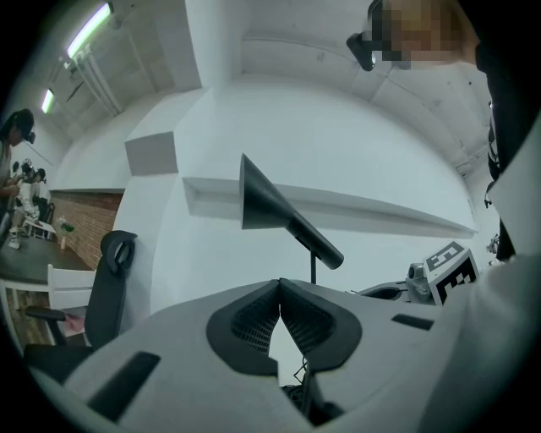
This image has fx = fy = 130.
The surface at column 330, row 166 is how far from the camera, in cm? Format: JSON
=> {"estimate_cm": 62.8}
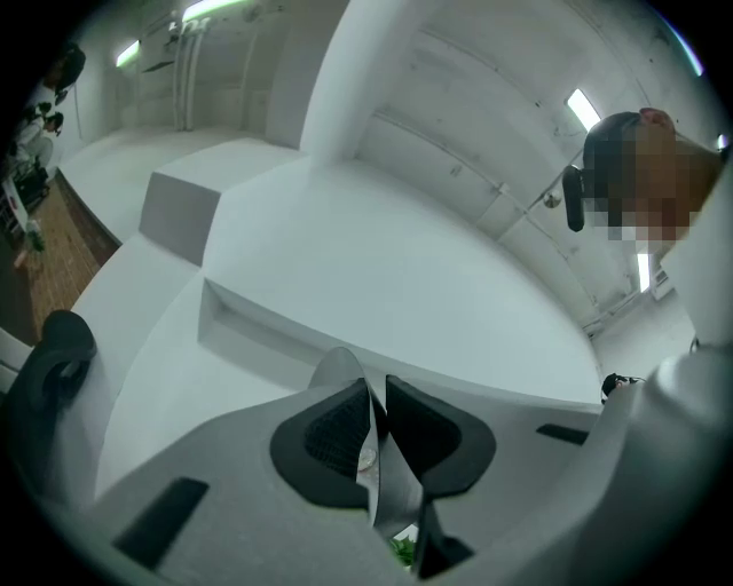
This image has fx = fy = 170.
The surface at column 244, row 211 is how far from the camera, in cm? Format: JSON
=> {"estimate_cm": 43.2}
